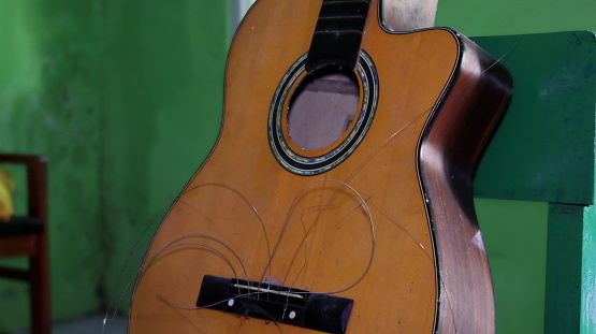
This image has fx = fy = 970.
Prompt: If I'm looking through this camera, how far away is the surface at (201, 212)?
Response: 102.8 cm

Prompt: From where the camera stands, is the sound hole at (323, 107) or the decorative soundhole ring at (339, 148) closer?
Response: The decorative soundhole ring

Prompt: Less than 82 cm between the lens and the surface at (28, 247)? (yes/no)
Response: No

Prompt: Less than 70 cm between the lens and the surface at (253, 31)? (yes/no)
Response: No

Prompt: For this image, determine the depth of the surface at (367, 55).
Response: 99.1 cm

